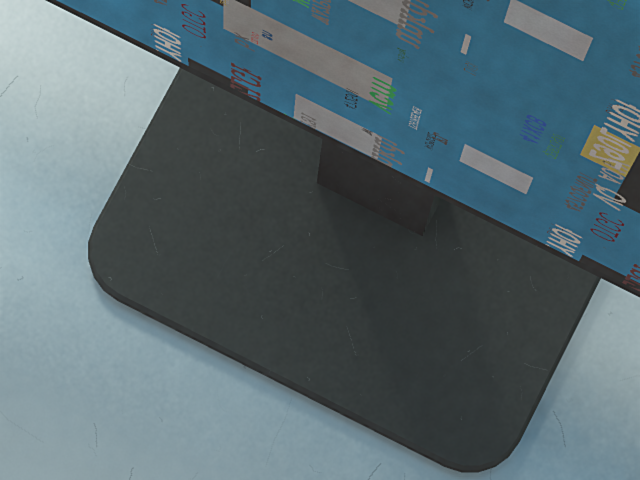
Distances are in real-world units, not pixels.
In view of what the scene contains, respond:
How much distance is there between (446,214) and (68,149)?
0.179 m

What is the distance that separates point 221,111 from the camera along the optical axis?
1330mm

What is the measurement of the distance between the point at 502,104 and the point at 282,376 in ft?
0.965

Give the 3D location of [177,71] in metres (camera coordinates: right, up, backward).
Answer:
(-0.067, 0.079, -1.344)

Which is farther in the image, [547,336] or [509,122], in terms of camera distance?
[547,336]

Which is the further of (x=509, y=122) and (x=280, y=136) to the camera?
(x=280, y=136)

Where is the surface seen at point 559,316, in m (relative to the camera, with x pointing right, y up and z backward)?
(0.110, -0.035, -1.313)

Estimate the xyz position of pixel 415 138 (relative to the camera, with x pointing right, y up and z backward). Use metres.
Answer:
(0.038, 0.041, -1.139)

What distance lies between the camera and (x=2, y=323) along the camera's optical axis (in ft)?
4.309

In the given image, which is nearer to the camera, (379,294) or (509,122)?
(509,122)

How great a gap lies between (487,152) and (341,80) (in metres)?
0.064

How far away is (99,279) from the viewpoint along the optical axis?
131.1 centimetres

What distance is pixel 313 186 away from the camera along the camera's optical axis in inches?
52.09

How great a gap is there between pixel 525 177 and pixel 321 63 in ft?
0.301

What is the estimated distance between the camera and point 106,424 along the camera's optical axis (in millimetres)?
1304

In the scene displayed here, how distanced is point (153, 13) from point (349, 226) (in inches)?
7.96

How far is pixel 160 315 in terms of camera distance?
1.307m

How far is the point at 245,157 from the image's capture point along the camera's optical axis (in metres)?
1.325

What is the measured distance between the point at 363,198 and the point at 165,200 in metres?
0.092

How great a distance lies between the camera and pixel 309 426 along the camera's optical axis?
4.289 ft

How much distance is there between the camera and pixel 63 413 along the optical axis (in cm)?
130.5
